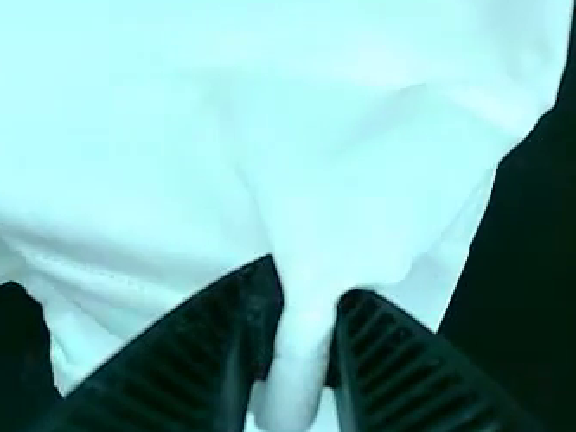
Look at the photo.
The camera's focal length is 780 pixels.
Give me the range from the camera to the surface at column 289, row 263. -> 13.8 cm
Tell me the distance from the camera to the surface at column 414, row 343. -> 11.1 cm
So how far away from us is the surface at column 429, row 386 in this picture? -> 10.2 cm
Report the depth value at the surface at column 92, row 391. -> 10.1 cm
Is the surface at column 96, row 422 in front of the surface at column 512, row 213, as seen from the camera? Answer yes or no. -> yes
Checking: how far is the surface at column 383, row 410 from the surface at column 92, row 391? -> 3.6 cm
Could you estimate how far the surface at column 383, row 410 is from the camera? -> 10.0 cm
